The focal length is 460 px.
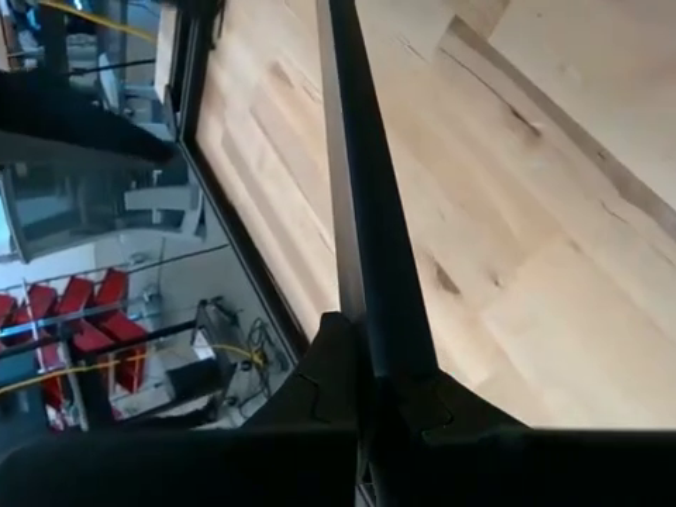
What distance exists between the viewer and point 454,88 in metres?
0.296

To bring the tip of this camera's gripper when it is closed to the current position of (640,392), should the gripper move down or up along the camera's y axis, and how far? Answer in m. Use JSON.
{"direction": "down", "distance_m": 0.053}

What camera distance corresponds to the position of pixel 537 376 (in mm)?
290

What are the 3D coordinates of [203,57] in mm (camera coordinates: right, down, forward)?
(-172, -251, 576)

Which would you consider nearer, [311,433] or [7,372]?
[311,433]

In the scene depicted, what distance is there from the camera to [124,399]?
9.723ft

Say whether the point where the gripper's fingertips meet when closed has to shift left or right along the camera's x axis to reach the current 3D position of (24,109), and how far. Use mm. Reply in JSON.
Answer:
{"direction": "left", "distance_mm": 125}

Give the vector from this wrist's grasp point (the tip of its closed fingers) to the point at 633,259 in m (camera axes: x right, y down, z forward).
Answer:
(0.141, -0.017, 0.122)

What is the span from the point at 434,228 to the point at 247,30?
321 millimetres

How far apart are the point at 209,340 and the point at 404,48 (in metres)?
2.912

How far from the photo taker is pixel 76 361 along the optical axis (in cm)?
254.9

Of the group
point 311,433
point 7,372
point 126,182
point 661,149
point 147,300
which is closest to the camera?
point 311,433

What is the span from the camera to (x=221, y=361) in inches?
116.52

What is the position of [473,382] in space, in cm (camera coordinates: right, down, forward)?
(9.9, 9.4, 33.3)

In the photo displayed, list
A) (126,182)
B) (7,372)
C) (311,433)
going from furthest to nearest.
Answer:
(7,372) > (126,182) > (311,433)

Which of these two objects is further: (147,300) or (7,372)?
(147,300)

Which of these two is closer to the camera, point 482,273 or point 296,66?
point 482,273

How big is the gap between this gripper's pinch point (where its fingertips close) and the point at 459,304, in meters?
0.234

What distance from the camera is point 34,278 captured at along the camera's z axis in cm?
339.1

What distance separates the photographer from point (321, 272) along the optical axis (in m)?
0.467

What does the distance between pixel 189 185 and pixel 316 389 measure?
181.4 cm

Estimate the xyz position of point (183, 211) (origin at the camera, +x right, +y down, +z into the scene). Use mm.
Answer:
(-635, -170, 1853)

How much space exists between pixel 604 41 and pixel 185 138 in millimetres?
573

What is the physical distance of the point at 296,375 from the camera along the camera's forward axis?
0.073 metres

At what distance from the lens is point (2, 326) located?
10.346 ft

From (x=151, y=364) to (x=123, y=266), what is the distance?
82.5cm

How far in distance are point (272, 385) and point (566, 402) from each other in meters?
2.548
